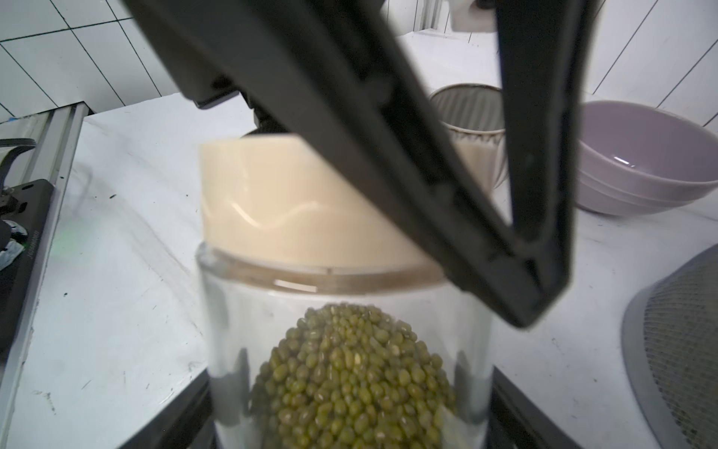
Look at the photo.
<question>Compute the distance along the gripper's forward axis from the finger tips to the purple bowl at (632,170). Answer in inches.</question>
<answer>About 5.0 inches along the axis.</answer>
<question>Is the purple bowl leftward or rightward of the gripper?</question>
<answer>My answer: right.</answer>
